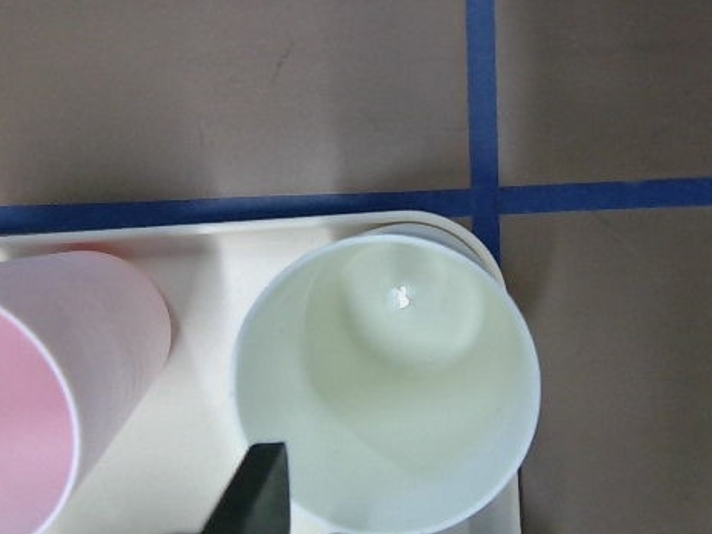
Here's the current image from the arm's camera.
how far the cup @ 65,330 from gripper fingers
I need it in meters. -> roughly 0.121 m
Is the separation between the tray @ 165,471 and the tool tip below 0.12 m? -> no
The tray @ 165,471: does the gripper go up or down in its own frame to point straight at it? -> down
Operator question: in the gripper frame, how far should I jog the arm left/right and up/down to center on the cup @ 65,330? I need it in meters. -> 0.116 m to the left, 0.021 m up
